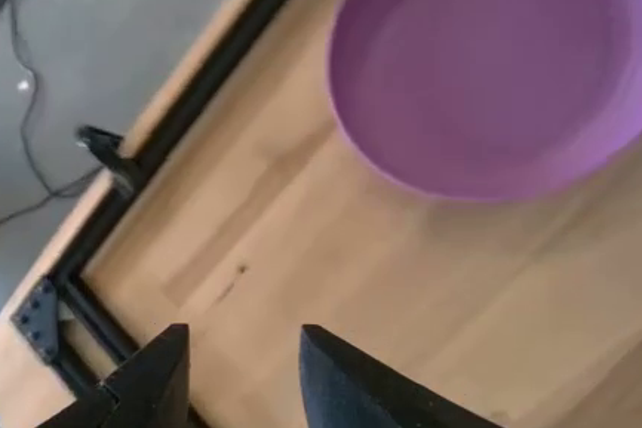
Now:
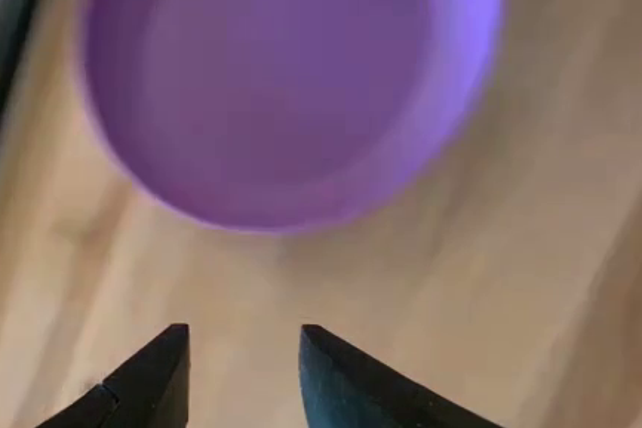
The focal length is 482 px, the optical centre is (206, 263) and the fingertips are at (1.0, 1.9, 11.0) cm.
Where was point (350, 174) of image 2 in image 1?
[514, 167]
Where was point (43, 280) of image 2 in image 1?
[232, 184]
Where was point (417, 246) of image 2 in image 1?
[541, 236]
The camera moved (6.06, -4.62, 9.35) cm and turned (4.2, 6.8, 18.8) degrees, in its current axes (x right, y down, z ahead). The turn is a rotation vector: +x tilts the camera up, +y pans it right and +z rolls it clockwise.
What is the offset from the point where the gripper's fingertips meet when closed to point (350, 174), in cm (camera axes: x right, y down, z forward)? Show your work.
Same point in image 1: (514, 167)
Lens distortion: small
Without the rotation = (514, 167) rotated by (-4.2, -6.8, -18.8) degrees = (398, 130)
Shift in x = 398 - 350 = 48 px
Pixels from centre = 398 - 206 = 192 px
Depth = (focal length · move right - pixels from centre · move ahead) / shift = (482 · 6.06 - 192 · 9.35) / 48 = (2920.92 - 1795.2) / 48 = 1125.72 / 48 = 23.5 cm
Right of the camera = (x - centre x) · depth / focal length = (350 - 206) · 23.5 / 482 = 7.0 cm
Down from the camera = (y - centre y) · depth / focal length = (174 - 263) · 23.5 / 482 = -4.3 cm
Offset = (right, down, depth) - fingertips = (7.0, -4.3, 23.5) - (1.0, 1.9, 11.0) = (6.0, -6.2, 12.5) cm
Between the fingers? no
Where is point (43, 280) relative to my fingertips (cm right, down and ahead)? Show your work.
Same point in image 1: (232, 184)
Lens distortion: small
Without the rotation = (232, 184) rotated by (-4.2, -6.8, -18.8) degrees = (155, 224)
Shift in x = 155 - 43 = 112 px
Pixels from centre = 155 - 206 = -51 px
Depth = (focal length · move right - pixels from centre · move ahead) / shift = (482 · 6.06 - (-51) · 9.35) / 112 = (2920.92 - (-476.85)) / 112 = 3397.77 / 112 = 30.3 cm
Right of the camera = (x - centre x) · depth / focal length = (43 - 206) · 30.3 / 482 = -10.2 cm
Down from the camera = (y - centre y) · depth / focal length = (280 - 263) · 30.3 / 482 = 1.1 cm
Offset = (right, down, depth) - fingertips = (-10.2, 1.1, 30.3) - (1.0, 1.9, 11.0) = (-11.2, -0.8, 19.3) cm
Between the fingers? no
